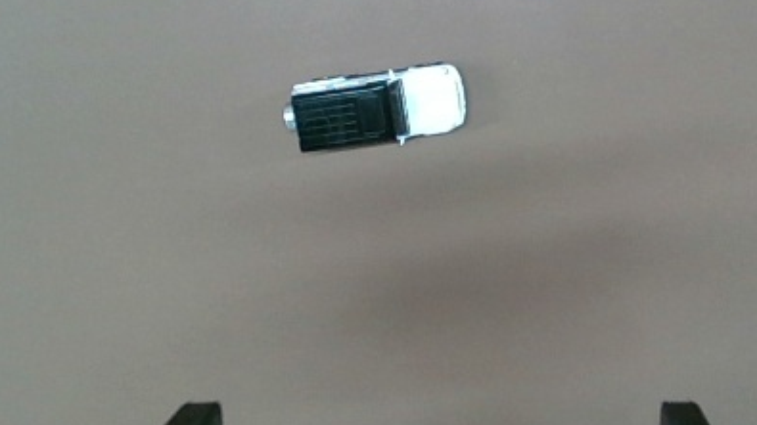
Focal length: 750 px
fingertip approach offset of the jeep located at (376, 110): 0.381 m
fingertip-to-jeep located at (376, 110) lateral offset: 0.073 m to the left
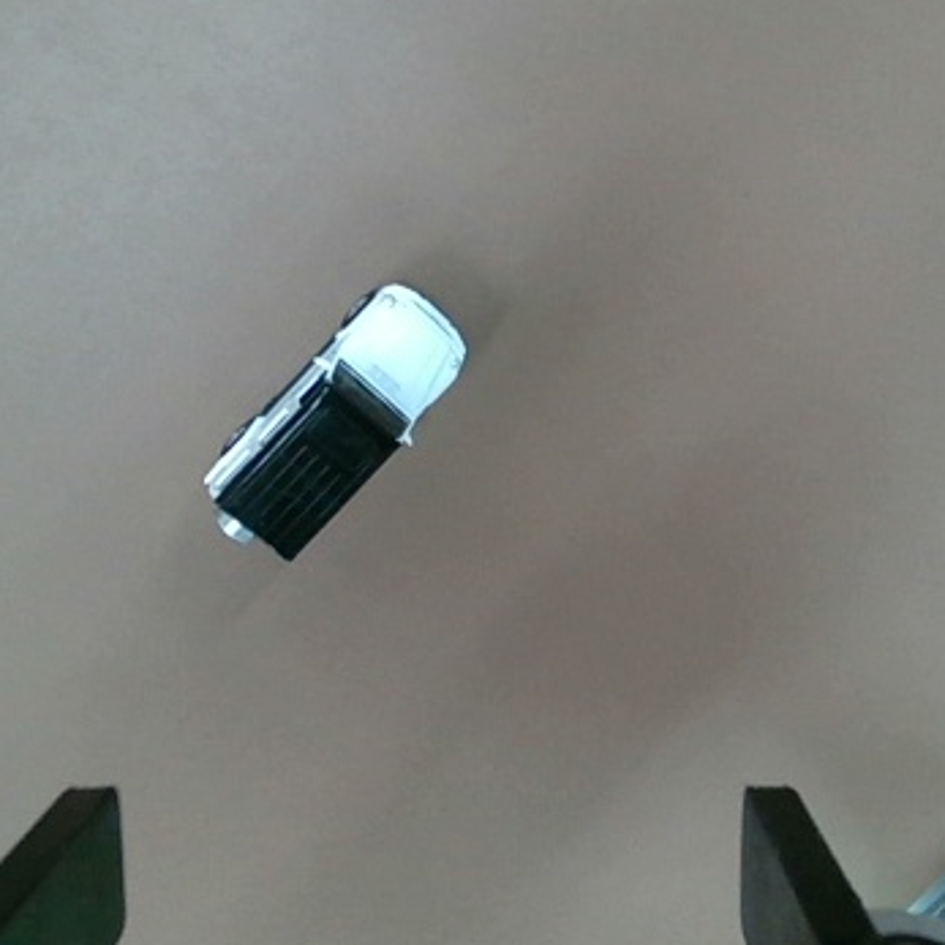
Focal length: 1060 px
fingertip approach offset of the jeep: 0.284 m
fingertip-to-jeep lateral offset: 0.061 m to the left
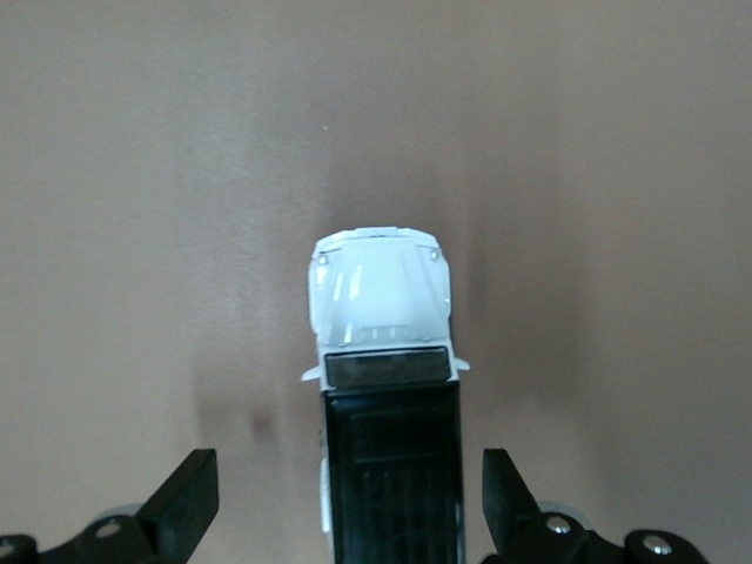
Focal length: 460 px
fingertip-to-white jeep toy located at (385, 411) lateral offset: 0.012 m to the right
